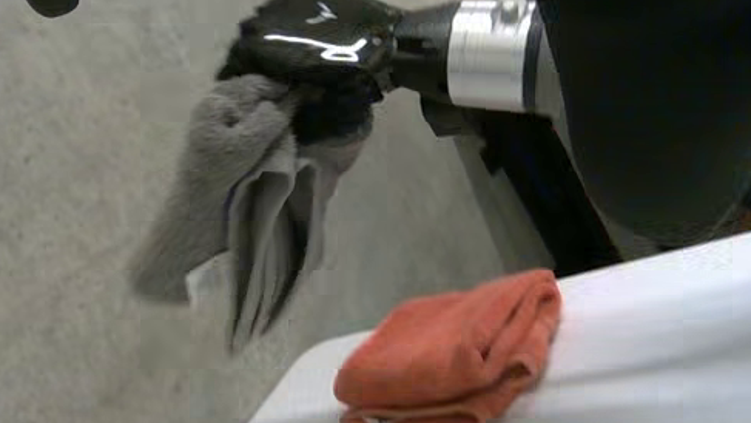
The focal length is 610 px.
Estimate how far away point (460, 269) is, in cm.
145.1
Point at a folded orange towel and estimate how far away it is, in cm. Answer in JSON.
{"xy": [457, 357], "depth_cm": 54.7}
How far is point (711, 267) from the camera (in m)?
0.58
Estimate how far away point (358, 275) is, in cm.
113.5
